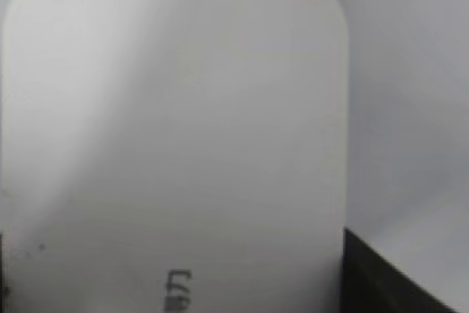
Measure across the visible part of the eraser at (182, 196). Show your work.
Actual span ≈ 5.9 cm
Edges: (5, 196), (344, 196)
Apparent span = 344 − 5 = 339 px
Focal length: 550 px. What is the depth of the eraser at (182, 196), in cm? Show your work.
Depth = focal length × actual span ÷ apparent span = 550 × 5.9 ÷ 339 = 9.6 cm
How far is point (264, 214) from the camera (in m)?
0.097
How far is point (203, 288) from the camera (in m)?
0.097
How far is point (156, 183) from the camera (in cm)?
9.6
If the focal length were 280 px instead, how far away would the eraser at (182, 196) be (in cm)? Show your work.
Depth = focal length × actual span ÷ apparent span = 280 × 5.9 ÷ 339 = 4.9 cm
